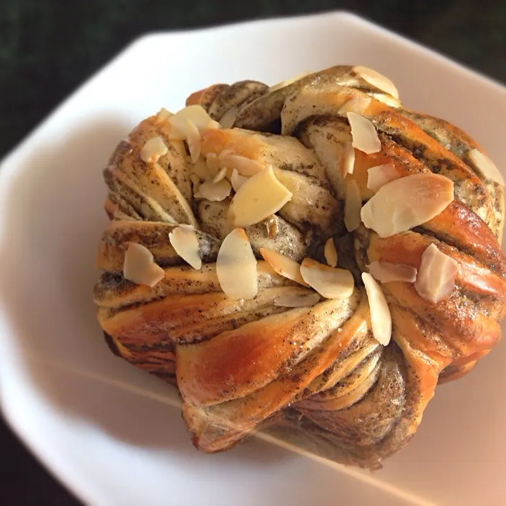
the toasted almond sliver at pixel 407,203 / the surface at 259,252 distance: 3.4cm
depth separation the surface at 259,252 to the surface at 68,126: 5.0cm
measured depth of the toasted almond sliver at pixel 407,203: 18.7cm
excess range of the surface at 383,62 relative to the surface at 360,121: 6.2cm
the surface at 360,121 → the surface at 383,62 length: 7.0cm
